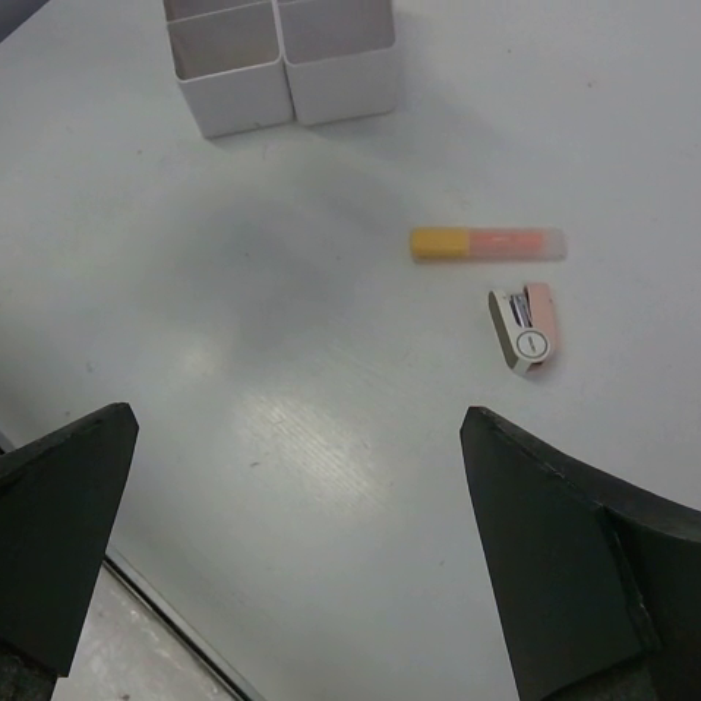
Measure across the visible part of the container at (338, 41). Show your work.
Physical size ≈ 9.5 cm
Edge pixels: (286, 63), (396, 47)
Size in pixels = √((396 − 286)² + (63 − 47)²) = 111 px
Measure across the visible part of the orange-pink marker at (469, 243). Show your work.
Physical size ≈ 12.2 cm
Edge pixels: (410, 243), (565, 243)
Size in pixels = 565 − 410 = 155 px
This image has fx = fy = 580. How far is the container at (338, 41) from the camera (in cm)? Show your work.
Depth = focal length × physical size / size in pixels = 580 × 9.5 / 111 = 49.6 cm
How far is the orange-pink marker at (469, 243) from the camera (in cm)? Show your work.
Depth = focal length × physical size / size in pixels = 580 × 12.2 / 155 = 45.7 cm
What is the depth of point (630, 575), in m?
0.069
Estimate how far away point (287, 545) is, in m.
0.393
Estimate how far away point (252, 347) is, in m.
0.454
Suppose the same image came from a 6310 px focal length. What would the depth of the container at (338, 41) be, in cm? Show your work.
Depth = focal length × physical size / size in pixels = 6310 × 9.5 / 111 = 540.0 cm
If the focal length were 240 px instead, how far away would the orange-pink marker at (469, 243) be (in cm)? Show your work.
Depth = focal length × physical size / size in pixels = 240 × 12.2 / 155 = 18.9 cm
